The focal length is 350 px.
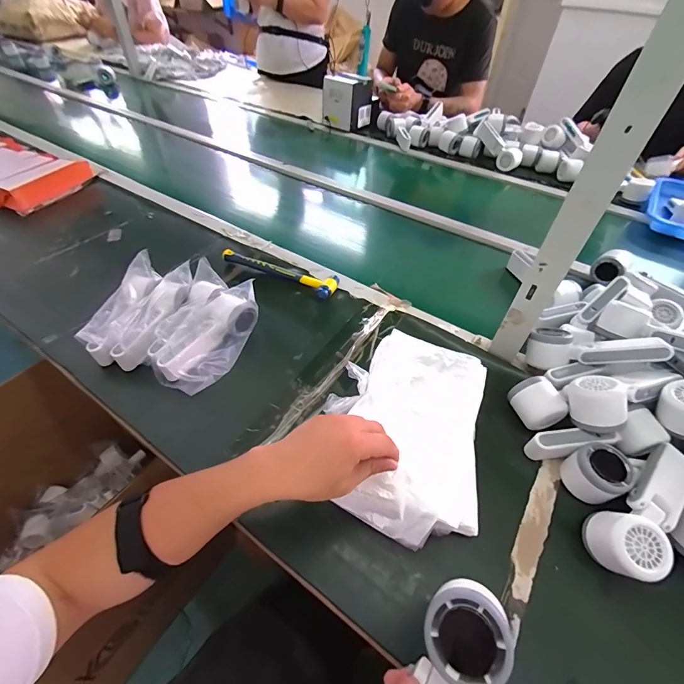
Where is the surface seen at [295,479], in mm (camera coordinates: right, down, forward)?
(-41, 121, 311)

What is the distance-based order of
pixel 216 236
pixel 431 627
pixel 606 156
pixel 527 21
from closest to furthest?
1. pixel 431 627
2. pixel 606 156
3. pixel 216 236
4. pixel 527 21

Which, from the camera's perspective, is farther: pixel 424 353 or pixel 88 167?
pixel 88 167

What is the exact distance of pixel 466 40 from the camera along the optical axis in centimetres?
128.9

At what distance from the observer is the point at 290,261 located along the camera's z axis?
2.416 feet

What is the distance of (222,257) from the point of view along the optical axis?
0.71 metres

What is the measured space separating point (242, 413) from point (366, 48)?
1.40 m

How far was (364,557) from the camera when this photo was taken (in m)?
0.38

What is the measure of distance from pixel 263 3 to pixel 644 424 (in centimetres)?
188.9

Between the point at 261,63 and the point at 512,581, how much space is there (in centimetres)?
211.0

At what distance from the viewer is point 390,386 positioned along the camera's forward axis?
0.46 meters

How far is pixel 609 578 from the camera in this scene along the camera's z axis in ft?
1.24

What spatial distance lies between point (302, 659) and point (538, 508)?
0.36 m

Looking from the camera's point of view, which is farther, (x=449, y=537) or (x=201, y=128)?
(x=201, y=128)

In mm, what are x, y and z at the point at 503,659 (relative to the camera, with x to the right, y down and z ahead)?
(107, 211, 234)

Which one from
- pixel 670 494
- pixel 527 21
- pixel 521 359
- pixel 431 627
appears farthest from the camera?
pixel 527 21

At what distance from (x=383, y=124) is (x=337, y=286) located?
89.2cm

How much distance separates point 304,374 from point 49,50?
8.610 ft

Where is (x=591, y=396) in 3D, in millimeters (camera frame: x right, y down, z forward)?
(302, 66, 427)

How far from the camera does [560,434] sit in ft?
1.43

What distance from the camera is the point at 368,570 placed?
372 mm

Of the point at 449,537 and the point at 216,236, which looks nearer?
the point at 449,537

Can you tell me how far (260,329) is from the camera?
0.60 m
